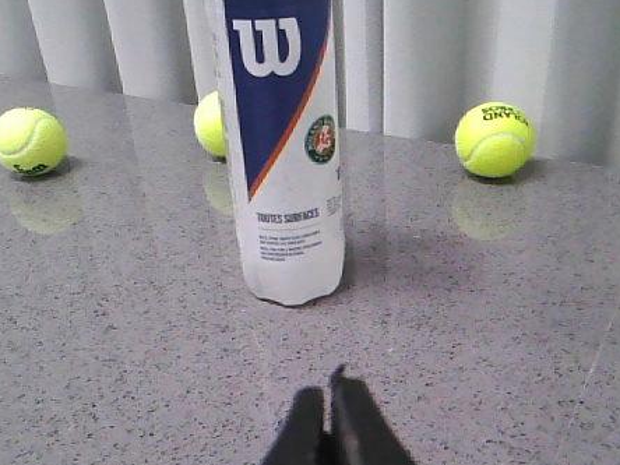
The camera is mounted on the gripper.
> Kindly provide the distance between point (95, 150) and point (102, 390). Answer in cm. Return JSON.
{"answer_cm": 41.6}
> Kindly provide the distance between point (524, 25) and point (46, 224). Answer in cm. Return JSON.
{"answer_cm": 46.6}
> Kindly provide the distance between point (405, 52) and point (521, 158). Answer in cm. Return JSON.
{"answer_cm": 17.3}
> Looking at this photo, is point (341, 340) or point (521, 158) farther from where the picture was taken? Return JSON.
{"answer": "point (521, 158)"}
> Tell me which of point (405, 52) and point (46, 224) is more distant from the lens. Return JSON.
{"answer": "point (405, 52)"}
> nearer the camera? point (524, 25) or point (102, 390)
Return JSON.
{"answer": "point (102, 390)"}
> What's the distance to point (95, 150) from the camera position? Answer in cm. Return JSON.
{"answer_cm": 76.0}
